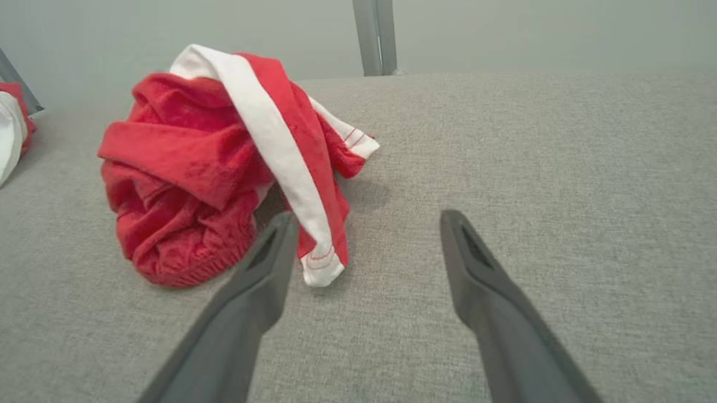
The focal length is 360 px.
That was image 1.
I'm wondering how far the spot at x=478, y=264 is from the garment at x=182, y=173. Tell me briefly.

14.4 centimetres

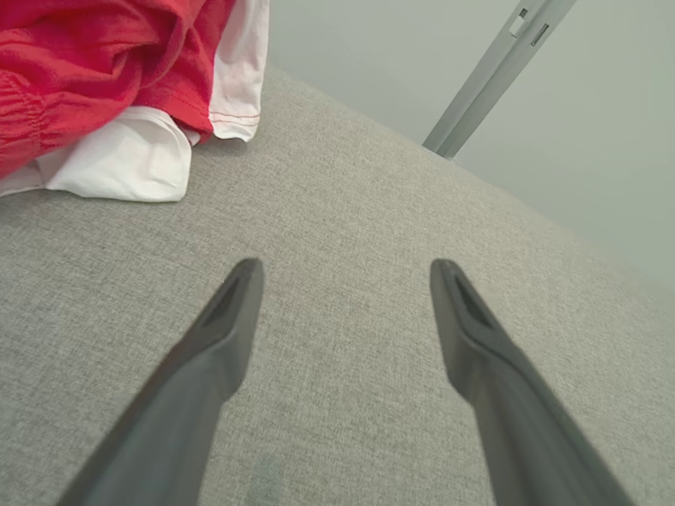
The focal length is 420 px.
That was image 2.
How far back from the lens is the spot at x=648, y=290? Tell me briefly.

Maybe 45.0 centimetres.

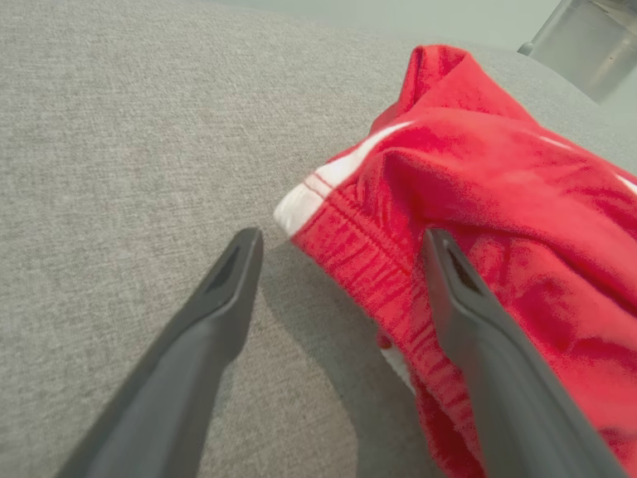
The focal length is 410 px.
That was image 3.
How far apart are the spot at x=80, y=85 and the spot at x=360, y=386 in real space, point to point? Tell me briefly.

Straight line: 16.1 centimetres.

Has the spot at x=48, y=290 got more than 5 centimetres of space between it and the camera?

yes

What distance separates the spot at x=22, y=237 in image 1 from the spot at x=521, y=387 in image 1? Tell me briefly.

35.8 centimetres or so.

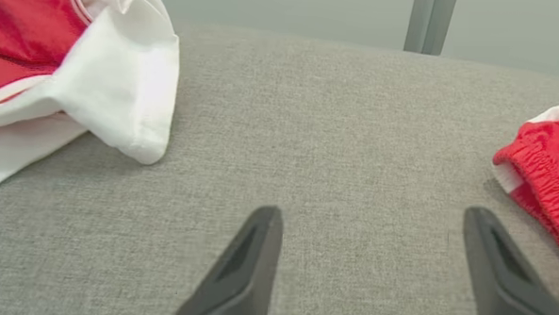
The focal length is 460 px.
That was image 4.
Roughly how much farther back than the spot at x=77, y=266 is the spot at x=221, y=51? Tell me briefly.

Just about 18.2 centimetres.

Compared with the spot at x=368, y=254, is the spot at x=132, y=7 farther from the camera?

yes

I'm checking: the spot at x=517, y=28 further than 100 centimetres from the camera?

no

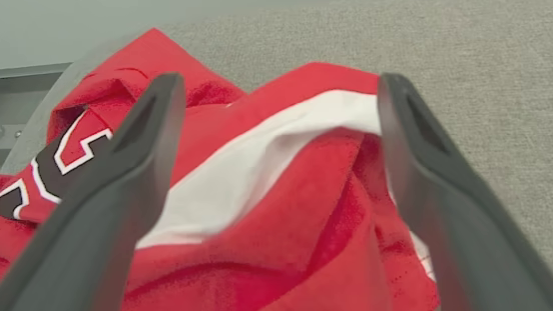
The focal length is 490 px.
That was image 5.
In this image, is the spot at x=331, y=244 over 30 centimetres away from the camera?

no

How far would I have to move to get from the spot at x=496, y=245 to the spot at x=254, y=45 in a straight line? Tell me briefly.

29.5 centimetres

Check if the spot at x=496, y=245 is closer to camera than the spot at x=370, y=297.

yes

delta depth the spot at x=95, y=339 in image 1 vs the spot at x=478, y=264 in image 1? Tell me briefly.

The spot at x=95, y=339 in image 1 sits 10.5 centimetres further back.

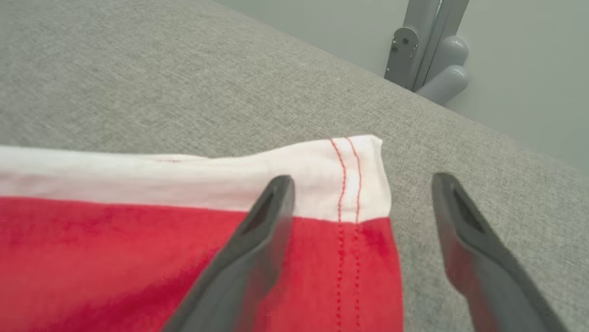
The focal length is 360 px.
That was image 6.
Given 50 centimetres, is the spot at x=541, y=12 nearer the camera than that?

yes

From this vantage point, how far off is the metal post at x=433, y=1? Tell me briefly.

41.4 centimetres from the camera.

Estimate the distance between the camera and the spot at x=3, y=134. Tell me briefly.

The camera is 16.3 centimetres from the spot at x=3, y=134.

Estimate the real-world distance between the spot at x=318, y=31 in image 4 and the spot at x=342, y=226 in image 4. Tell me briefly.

approx 58.4 centimetres

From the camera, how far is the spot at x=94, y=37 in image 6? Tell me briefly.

21.7 centimetres.

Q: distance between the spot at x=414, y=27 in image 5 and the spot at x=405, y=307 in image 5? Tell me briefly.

I get 20.1 centimetres.

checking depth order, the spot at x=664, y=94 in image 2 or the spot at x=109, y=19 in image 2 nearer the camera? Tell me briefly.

Looks like the spot at x=109, y=19 in image 2.

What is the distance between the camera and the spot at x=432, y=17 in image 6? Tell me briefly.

Roughly 42.8 centimetres from the viewpoint.

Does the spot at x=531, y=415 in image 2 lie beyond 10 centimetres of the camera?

no

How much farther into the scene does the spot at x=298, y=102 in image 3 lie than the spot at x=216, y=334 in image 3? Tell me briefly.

13.2 centimetres behind.

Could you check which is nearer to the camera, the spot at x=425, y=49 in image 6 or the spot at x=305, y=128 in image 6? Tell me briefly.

Looks like the spot at x=305, y=128 in image 6.

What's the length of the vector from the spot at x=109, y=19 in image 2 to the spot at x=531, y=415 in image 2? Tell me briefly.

About 20.0 centimetres.

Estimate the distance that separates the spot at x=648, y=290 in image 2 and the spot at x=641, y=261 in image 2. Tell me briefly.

About 51.2 centimetres, straight-line.

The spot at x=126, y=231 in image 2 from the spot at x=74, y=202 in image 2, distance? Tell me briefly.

Roughly 2.8 centimetres in a straight line.

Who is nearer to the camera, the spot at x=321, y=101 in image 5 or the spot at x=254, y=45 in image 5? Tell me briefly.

The spot at x=321, y=101 in image 5 is in front.

